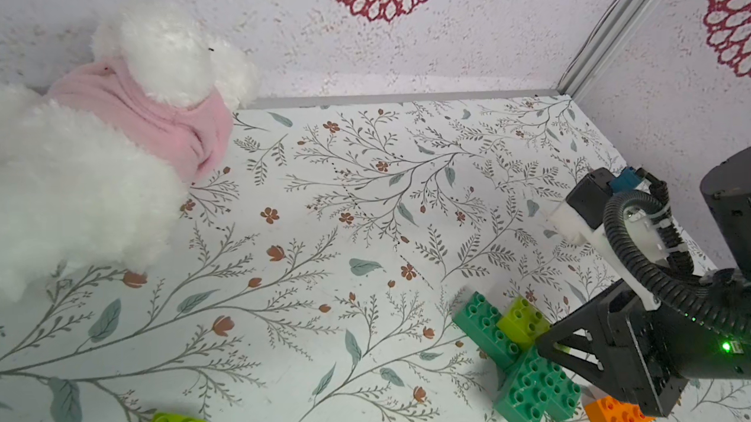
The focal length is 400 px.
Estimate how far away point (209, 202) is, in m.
0.362
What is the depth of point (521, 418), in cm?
33.0
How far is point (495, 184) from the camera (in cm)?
52.8
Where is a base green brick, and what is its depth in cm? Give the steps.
Location: (480, 317)
Endpoints: (465, 306), (518, 356)
Size in the image = sqrt((518 - 465)**2 + (356 - 306)**2) = 73 px
Physical size ~ 6.5 cm
Distance = focal length * physical size / size in the image = 400 * 6.5 / 73 = 35.6 cm
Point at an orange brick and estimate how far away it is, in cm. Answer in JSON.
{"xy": [614, 418], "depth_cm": 36.3}
